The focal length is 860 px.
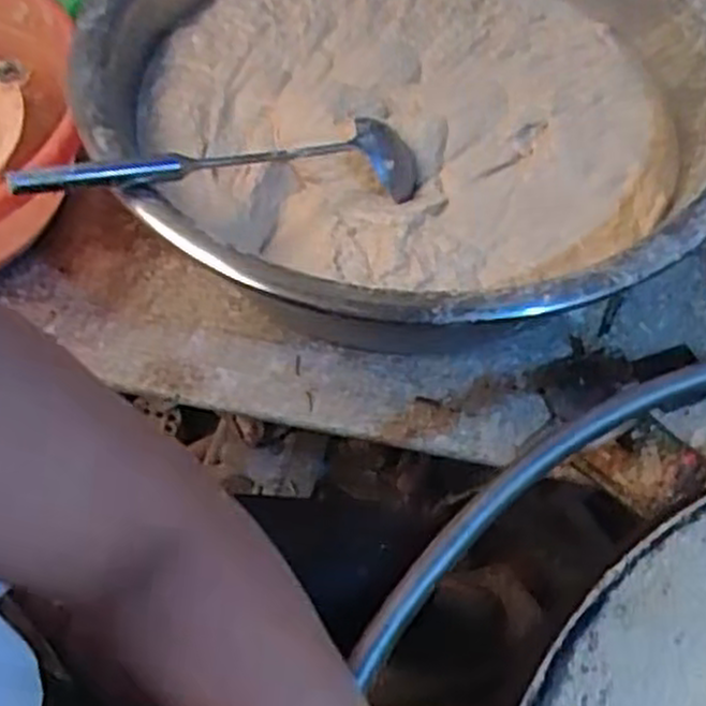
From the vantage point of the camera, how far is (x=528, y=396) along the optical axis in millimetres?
783

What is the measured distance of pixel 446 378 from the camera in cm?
79.3

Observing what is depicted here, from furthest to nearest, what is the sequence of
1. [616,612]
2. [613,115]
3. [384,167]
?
1. [613,115]
2. [384,167]
3. [616,612]

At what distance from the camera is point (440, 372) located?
0.796 metres

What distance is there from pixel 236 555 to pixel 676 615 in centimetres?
26.3

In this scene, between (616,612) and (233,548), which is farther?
(616,612)

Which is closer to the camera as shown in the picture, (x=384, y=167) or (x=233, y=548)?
(x=233, y=548)

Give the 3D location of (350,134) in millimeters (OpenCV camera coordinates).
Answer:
(-3, -196, 781)

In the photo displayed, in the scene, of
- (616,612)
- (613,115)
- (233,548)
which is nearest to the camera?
(233,548)

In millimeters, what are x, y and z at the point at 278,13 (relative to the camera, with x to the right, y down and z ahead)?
(-81, -365, 942)

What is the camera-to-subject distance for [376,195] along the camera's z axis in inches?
30.90

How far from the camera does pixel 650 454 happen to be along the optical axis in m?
0.747

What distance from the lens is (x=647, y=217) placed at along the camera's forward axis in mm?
788

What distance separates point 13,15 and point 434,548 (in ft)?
2.406

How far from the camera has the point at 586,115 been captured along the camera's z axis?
33.30 inches

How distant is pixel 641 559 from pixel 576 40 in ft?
2.173

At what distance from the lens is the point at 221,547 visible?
0.341 m

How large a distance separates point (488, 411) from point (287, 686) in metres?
0.458

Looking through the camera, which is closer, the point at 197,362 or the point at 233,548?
the point at 233,548

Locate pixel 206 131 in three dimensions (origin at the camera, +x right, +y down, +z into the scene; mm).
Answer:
(-140, -211, 826)

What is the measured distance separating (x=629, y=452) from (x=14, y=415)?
1.897 feet

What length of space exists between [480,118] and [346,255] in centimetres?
22.0

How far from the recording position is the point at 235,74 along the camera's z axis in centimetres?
85.8
